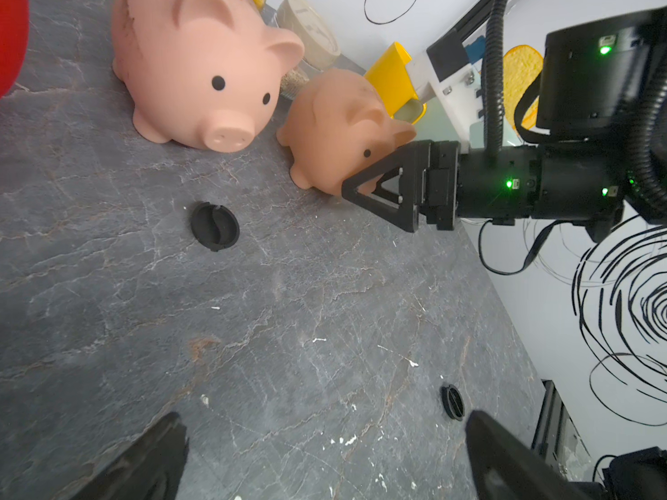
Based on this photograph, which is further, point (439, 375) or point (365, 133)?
point (439, 375)

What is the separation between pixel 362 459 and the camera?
0.23 metres

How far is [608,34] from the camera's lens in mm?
180

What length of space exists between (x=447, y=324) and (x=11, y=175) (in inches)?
17.74

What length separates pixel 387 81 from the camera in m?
0.49

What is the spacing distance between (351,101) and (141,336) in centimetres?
22.9

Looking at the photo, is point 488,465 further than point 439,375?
No

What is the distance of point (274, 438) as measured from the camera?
0.19m

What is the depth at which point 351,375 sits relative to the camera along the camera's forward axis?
264 millimetres

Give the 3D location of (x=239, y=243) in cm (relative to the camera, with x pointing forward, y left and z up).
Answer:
(23.7, 7.5, 0.5)

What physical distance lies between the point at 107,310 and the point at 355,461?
7.71 inches

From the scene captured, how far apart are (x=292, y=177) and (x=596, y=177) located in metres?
0.25

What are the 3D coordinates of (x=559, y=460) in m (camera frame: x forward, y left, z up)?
(0.498, -0.362, -0.316)

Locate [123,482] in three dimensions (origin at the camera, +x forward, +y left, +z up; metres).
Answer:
(0.064, 0.045, -0.047)

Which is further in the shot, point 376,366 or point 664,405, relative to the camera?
point 664,405

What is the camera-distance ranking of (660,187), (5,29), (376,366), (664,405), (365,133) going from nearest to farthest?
(5,29)
(660,187)
(365,133)
(376,366)
(664,405)

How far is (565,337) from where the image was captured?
632 mm

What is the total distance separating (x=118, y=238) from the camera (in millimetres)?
177

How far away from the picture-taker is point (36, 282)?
0.14 metres

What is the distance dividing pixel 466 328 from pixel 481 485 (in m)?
0.41

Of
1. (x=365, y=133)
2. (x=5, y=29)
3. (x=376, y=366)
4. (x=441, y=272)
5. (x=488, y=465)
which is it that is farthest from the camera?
(x=441, y=272)

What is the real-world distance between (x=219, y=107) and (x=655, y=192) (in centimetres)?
27.7

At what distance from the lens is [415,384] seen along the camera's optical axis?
1.055 feet
